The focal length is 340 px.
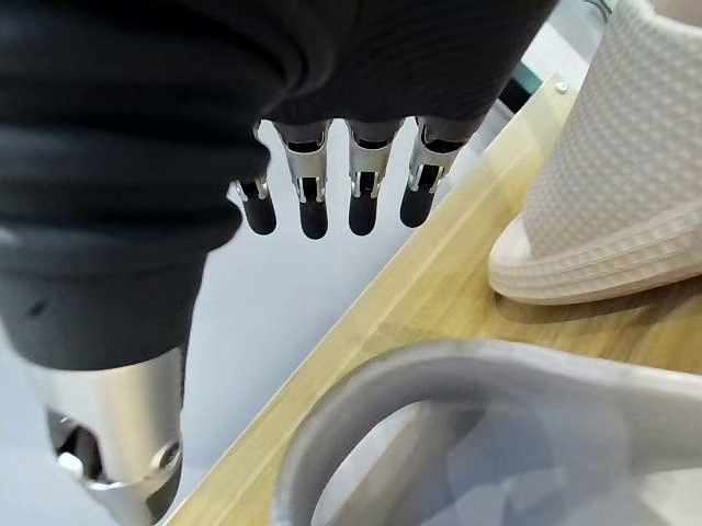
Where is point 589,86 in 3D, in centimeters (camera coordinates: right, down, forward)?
(10.1, -7.7, 13.6)

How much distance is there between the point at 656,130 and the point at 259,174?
13.1 cm

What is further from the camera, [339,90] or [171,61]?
[339,90]

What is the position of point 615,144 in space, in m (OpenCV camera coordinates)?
(0.101, -0.049, 0.124)

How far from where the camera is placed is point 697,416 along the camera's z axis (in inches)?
3.41

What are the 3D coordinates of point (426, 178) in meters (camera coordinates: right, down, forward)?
(0.037, -0.041, 0.140)

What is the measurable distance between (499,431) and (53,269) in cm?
13.8

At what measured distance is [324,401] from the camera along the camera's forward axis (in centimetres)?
12.7

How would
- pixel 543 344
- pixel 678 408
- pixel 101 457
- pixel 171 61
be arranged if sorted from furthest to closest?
pixel 543 344
pixel 678 408
pixel 101 457
pixel 171 61

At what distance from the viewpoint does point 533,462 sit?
0.396 ft

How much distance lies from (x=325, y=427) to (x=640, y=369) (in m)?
0.096

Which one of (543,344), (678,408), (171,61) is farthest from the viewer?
(543,344)

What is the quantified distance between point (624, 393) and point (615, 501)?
41 millimetres

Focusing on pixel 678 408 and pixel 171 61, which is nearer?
pixel 171 61

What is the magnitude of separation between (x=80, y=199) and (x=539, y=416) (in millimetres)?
137

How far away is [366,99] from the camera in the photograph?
0.242 feet

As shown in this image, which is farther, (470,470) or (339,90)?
(470,470)

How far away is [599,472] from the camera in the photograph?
111 millimetres

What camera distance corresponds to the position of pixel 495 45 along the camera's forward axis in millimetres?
62

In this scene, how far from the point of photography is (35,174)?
1.65 inches

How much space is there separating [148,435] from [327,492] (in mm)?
90

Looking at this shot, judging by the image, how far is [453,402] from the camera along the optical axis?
0.434ft

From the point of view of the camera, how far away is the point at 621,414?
9.9 centimetres
